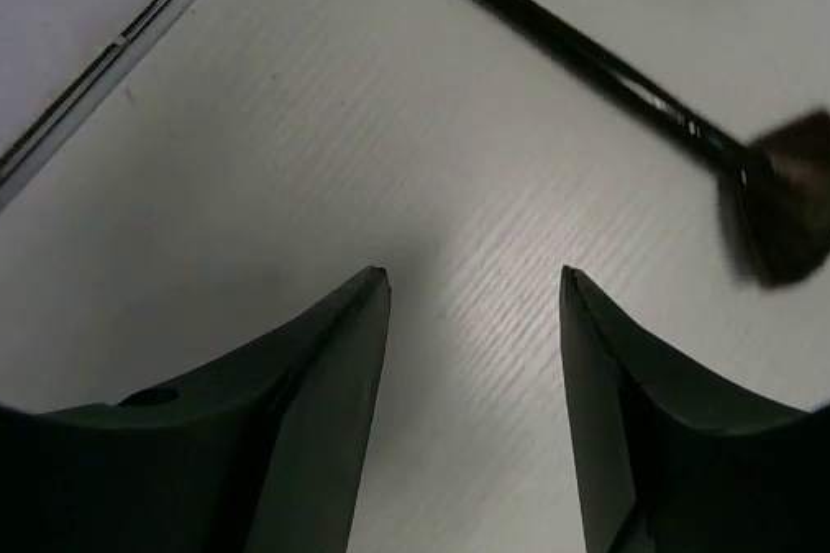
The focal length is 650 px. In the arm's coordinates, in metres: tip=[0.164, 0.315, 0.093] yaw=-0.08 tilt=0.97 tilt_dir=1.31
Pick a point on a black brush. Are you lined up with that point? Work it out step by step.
Black brush: at (791, 182)
Going straight down, the gripper lands at: (422, 272)
Offset right in the image ≈ 0.141 m
Offset up in the image ≈ 0.034 m
Image right, in the arm's axes = (cos(yaw), sin(yaw)) = (cos(-0.08), sin(-0.08)) = (0.997, -0.080)
Image up, in the arm's axes = (-sin(yaw), cos(yaw)) = (0.080, 0.997)
Move = offset right × image right + offset up × image up = 0.141 × (0.997, -0.080) + 0.034 × (0.080, 0.997) = (0.143, 0.023) m
New position = tip + move = (0.164, 0.315) + (0.143, 0.023) = (0.307, 0.338) m
Distance to move = √(0.143² + 0.023²) = 0.145 m
Lined up (within 0.02 m)? 0.145 ≥ 0.02, so no
